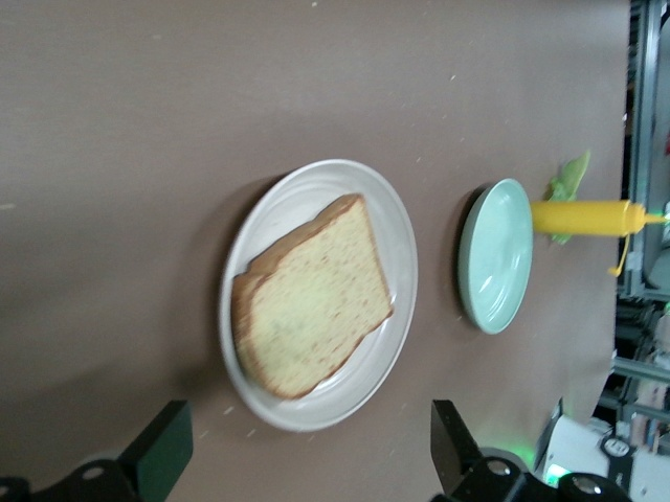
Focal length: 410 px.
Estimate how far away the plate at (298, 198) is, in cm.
29.8
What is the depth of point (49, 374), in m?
0.20
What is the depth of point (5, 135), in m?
0.18
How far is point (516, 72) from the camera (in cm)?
56.9
